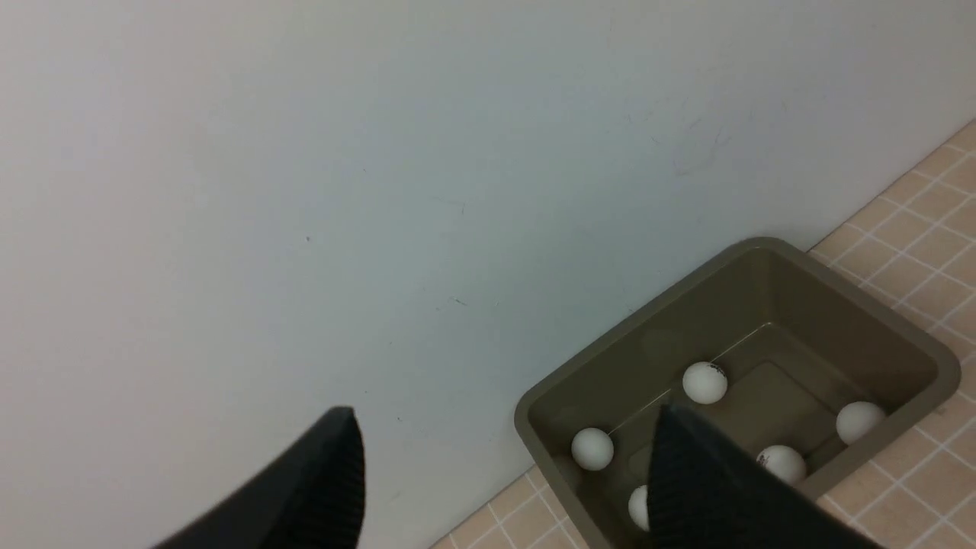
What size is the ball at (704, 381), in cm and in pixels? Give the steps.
Real span ≈ 4.0 cm
Endpoints: (689, 397), (719, 368)
Apparent span = √((719 - 689)² + (397 - 368)²) = 42 px
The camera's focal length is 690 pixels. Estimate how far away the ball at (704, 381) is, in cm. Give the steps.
Distance = focal length · real span / apparent span = 690 · 4.0 / 42 = 65.7 cm
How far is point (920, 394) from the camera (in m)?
0.500
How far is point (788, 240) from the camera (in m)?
0.721
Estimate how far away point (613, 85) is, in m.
0.524
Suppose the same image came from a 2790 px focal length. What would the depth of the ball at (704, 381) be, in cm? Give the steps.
Distance = focal length · real span / apparent span = 2790 · 4.0 / 42 = 265.7 cm
